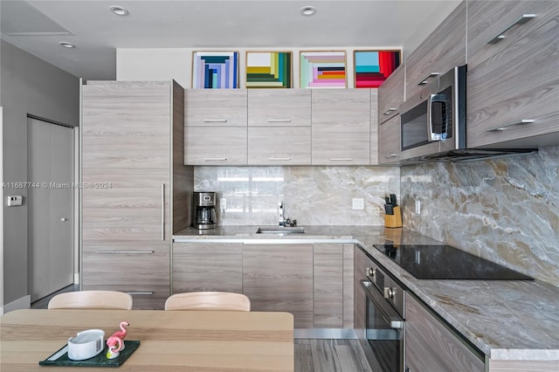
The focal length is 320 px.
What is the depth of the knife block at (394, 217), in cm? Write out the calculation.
Edges: (394, 206), (394, 228)
Physical span ~ 20.8 cm
Span in the image = 228 - 206 = 22 px
Depth = focal length * physical span / span in the image = 320 * 20.8 / 22 = 302.5 cm
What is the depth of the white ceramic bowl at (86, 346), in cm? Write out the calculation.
Edges: (67, 344), (104, 344)
Physical span ~ 12.0 cm
Span in the image = 104 - 67 = 37 px
Depth = focal length * physical span / span in the image = 320 * 12.0 / 37 = 103.8 cm
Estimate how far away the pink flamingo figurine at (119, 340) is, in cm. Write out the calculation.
Edges: (121, 322), (113, 358)
Physical span ~ 12.2 cm
Span in the image = sqrt((121 - 113)**2 + (358 - 322)**2) = 37 px
Depth = focal length * physical span / span in the image = 320 * 12.2 / 37 = 105.5 cm
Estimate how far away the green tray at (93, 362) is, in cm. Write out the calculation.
Edges: (40, 361), (132, 354)
Physical span ~ 29.5 cm
Span in the image = sqrt((132 - 40)**2 + (361 - 354)**2) = 92 px
Depth = focal length * physical span / span in the image = 320 * 29.5 / 92 = 102.6 cm
